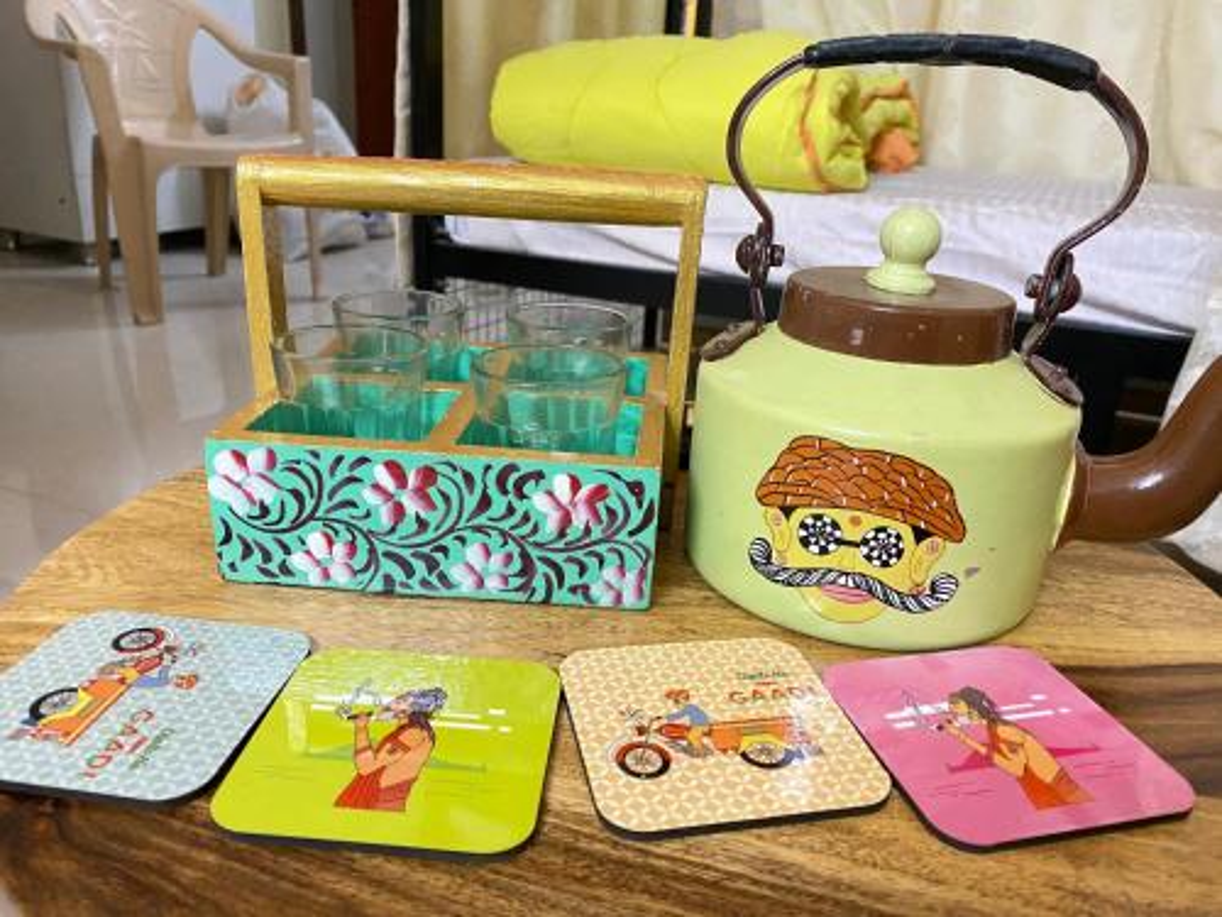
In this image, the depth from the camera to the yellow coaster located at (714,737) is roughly 43.1 cm.
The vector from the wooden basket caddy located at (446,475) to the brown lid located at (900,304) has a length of 16.8 cm.
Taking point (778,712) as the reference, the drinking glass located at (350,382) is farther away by 8.0 cm.
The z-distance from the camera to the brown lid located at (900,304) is 47.4 cm.
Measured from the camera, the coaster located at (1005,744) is 43.2 cm away.
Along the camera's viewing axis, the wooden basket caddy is 48.2 cm out.
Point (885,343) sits 47.2 cm from the camera.
